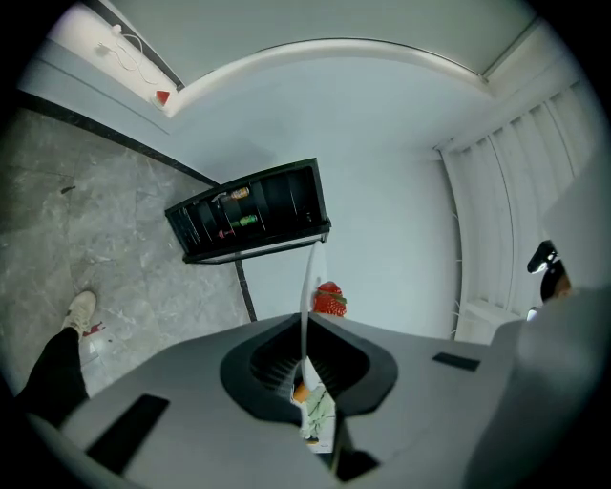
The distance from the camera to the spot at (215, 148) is 0.85 m.
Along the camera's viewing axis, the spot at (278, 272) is 1.44 m out.
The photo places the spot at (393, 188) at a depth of 1.34 m.
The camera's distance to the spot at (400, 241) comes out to 1.32 m.
